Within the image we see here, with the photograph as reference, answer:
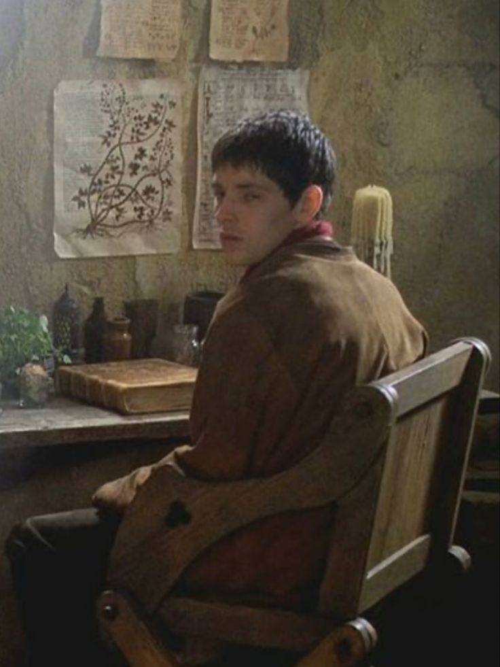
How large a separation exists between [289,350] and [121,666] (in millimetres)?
841

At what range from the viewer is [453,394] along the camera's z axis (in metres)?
2.94

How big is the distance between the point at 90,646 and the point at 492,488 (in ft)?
4.21

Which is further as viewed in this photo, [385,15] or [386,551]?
[385,15]

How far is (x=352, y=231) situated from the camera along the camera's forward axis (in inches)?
153

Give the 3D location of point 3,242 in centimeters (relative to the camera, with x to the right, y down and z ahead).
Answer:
(-59, -22, 360)

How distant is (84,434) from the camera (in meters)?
3.25

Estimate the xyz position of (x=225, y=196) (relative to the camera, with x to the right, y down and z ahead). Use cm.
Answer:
(-5, -26, 291)

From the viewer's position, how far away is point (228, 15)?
3766 mm

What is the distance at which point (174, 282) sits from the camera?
385 centimetres

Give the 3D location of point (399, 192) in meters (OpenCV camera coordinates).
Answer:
(0.41, -0.38, 4.12)

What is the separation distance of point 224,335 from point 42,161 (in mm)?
1083

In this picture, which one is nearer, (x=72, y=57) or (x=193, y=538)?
(x=193, y=538)

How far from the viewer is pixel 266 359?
267 centimetres

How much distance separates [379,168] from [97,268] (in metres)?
0.85

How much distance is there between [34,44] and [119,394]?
34.2 inches

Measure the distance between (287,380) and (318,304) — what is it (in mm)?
152

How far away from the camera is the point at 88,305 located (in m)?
3.73

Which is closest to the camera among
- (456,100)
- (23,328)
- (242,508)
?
(242,508)

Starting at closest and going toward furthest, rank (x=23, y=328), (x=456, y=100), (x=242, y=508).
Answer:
(x=242, y=508) < (x=23, y=328) < (x=456, y=100)

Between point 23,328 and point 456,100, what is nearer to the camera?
point 23,328

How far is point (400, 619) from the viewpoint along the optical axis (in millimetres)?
3643

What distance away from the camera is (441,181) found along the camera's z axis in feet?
13.7
